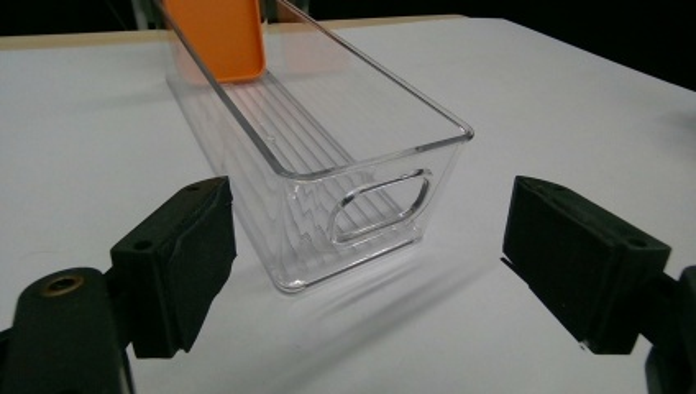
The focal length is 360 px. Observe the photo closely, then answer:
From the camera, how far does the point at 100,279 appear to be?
0.213 ft

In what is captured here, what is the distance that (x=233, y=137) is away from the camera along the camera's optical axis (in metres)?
0.160

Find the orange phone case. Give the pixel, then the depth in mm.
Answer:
(220, 38), 303 mm

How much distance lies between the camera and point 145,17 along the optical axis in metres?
1.414

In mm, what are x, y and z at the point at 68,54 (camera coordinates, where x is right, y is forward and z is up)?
(-255, 322, 130)

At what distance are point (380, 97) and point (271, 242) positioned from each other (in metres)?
0.116

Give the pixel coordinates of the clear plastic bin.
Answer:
(361, 164)

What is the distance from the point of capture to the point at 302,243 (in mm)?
155

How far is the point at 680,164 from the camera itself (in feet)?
1.105

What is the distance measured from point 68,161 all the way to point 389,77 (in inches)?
7.99

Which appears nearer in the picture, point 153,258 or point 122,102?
point 153,258

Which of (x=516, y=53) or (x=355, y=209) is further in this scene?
(x=516, y=53)

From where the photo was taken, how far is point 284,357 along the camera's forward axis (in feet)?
0.489

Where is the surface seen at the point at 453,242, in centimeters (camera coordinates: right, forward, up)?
(6.4, 21.5, -2.7)

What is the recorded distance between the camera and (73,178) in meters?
0.209

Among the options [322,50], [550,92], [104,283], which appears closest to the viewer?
[104,283]

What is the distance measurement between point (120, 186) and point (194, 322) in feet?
0.552

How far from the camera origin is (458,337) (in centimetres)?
16.8

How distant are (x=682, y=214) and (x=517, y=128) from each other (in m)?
0.141
